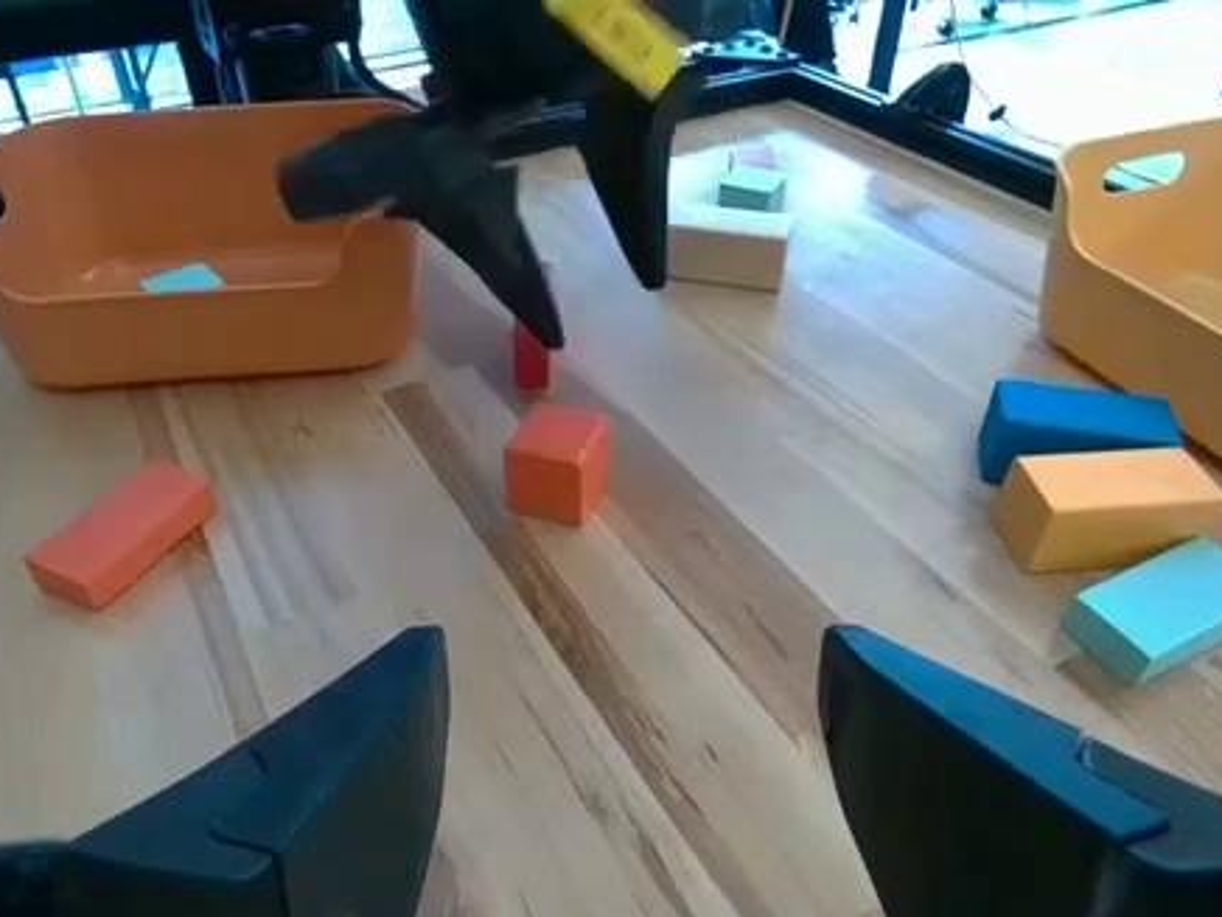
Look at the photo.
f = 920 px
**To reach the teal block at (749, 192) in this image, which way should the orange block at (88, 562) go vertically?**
Up.

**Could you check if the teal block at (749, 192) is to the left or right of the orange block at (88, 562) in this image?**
Right.

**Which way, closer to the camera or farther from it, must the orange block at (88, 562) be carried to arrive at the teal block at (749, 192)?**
Farther.

